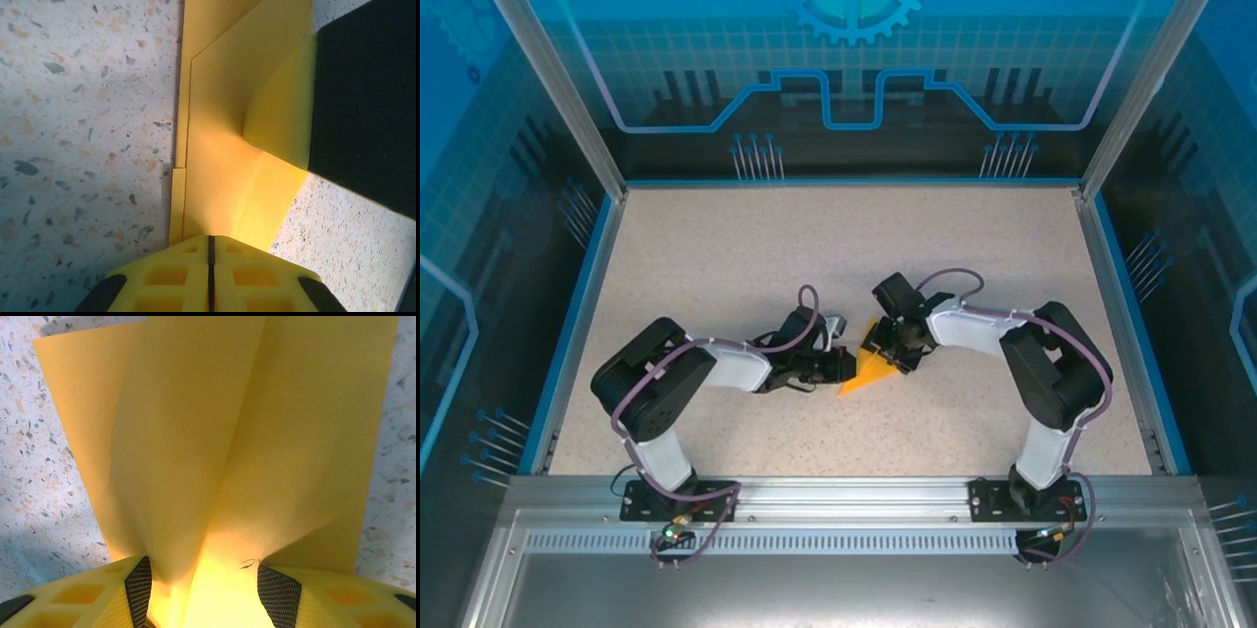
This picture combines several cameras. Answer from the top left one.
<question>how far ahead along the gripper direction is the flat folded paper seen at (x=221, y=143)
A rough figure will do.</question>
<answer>2 centimeters in the pointing direction.</answer>
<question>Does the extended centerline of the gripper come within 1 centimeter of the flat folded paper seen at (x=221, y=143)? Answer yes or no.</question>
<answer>no</answer>
